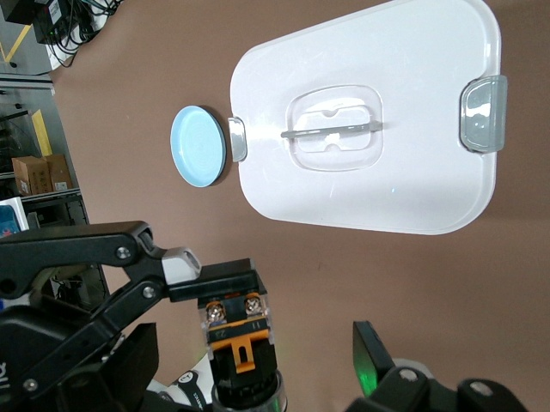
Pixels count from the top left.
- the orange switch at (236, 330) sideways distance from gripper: Left 6 millimetres
